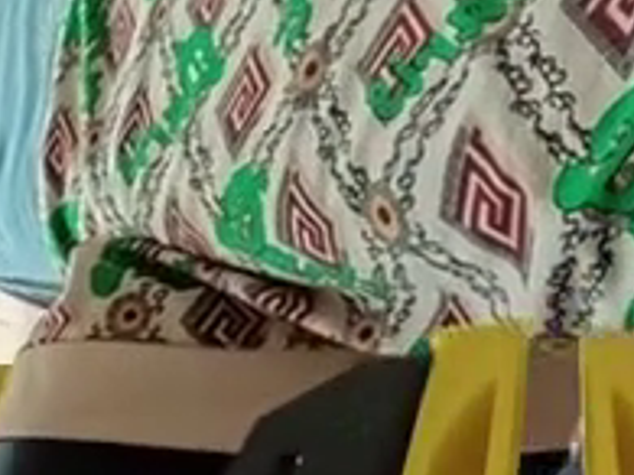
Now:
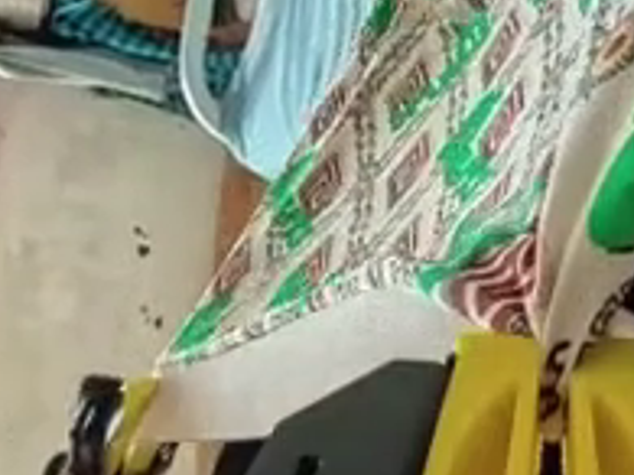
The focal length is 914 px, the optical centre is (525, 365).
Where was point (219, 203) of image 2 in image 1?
out of view
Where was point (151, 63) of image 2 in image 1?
out of view
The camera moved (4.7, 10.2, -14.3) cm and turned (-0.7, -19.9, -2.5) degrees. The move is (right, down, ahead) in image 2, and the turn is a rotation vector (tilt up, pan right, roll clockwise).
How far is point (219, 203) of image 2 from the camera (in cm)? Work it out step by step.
Same point in image 1: out of view, so can't triangulate
Depth ≈ 324.6 cm
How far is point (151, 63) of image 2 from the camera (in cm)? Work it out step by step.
Same point in image 1: out of view, so can't triangulate
Depth ≈ 242.6 cm
